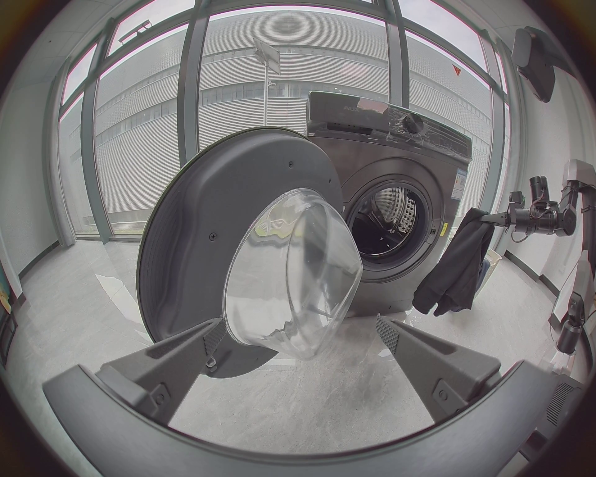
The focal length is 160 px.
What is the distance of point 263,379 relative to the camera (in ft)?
1.49

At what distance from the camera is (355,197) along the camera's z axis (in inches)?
17.56

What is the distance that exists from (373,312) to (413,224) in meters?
0.45

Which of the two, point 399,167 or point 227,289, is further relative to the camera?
point 399,167

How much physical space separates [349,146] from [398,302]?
2.343ft

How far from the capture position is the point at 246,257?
17.5cm

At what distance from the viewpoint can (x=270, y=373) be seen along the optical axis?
477 mm

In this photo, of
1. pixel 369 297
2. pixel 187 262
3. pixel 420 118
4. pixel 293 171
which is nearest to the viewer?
pixel 187 262

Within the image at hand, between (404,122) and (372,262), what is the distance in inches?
18.47

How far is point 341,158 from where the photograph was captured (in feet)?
1.28

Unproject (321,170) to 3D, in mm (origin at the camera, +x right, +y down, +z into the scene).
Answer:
(39, -114, 257)

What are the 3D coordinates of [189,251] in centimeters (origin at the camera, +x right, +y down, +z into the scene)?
(-9.3, 1.2, 12.2)

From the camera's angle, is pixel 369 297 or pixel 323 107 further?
pixel 369 297

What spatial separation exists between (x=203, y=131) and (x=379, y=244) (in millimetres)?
1435

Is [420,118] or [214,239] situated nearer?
[214,239]

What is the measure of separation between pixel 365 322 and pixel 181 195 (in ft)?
2.70

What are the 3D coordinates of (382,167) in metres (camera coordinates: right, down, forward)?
(0.240, -0.198, 0.401)

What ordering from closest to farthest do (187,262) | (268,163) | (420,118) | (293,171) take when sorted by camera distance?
(187,262) < (268,163) < (293,171) < (420,118)

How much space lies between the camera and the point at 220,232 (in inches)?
5.59

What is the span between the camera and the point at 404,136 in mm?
344

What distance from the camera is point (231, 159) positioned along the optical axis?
130 mm

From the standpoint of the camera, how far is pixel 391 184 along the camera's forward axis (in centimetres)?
41.7

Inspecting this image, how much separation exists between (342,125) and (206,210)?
0.38m
